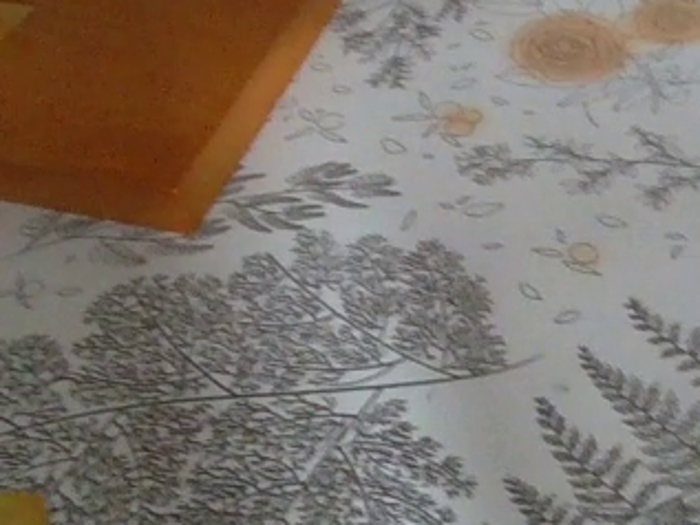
(1) what is distance of pixel (x=670, y=475) to the camera
[millimeters] Roughly is fine. Say it as you would aloud.
Solution: One hundred eighty-four millimetres
(2) So is pixel (x=645, y=199) further from the camera than 600 millimetres, would you say?
Solution: Nope
(3) Report the depth value at pixel (x=665, y=239). [millimeters] Roughly is fine. Say it as you would aloud.
Solution: Two hundred twenty-six millimetres
(4) how far is it pixel (x=670, y=475) to pixel (x=665, y=239)
[millimeters] Roughly is fine. Say it as you would aloud.
Solution: Sixty-nine millimetres
